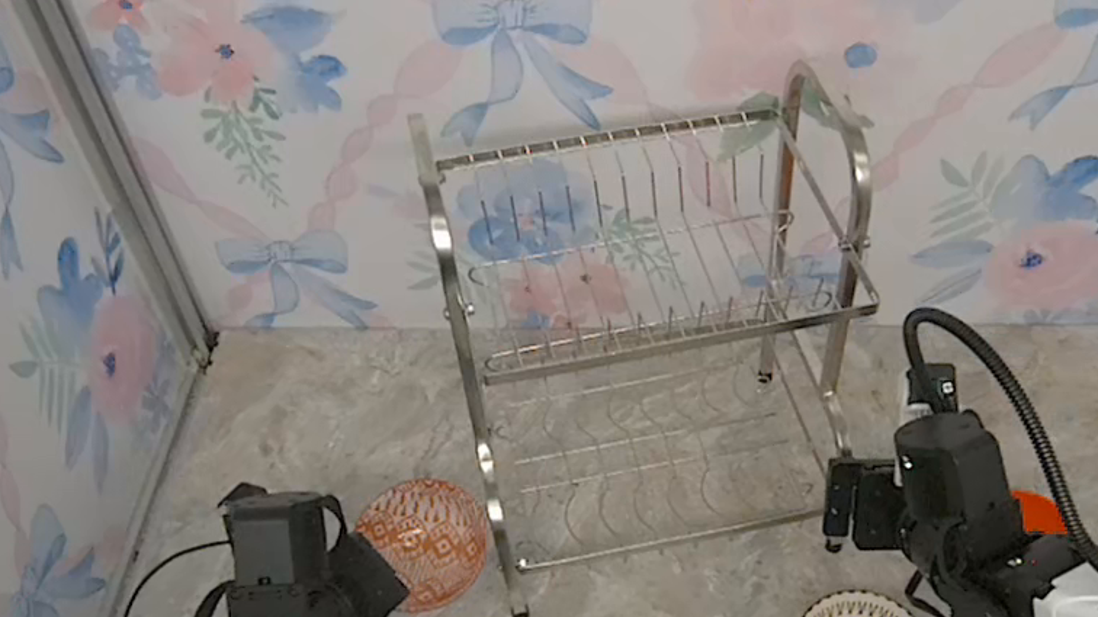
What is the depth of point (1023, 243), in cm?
117.0
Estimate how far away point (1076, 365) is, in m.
1.206
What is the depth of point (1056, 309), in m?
1.245
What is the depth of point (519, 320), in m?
1.248
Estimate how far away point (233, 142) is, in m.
1.072
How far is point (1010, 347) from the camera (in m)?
1.219
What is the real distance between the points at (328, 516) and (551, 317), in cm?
34.7
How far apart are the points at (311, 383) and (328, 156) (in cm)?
25.0
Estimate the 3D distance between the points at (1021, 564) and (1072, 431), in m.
0.517
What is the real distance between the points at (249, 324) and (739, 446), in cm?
58.8
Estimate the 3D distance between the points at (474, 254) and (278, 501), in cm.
52.9
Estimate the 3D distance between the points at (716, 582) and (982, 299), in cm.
47.4
